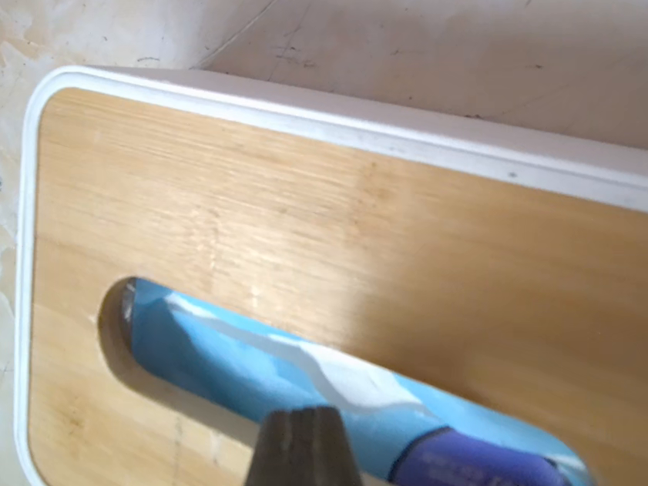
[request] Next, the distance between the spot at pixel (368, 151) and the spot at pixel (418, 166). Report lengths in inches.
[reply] roughly 0.4 inches
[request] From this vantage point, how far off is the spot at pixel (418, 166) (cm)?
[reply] roughly 10.2 centimetres
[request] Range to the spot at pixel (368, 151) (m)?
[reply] roughly 0.104 metres
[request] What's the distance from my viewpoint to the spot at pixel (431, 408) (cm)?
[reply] roughly 13.1 centimetres
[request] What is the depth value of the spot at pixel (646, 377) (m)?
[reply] roughly 0.097 metres
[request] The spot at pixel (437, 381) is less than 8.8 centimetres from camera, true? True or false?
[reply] false
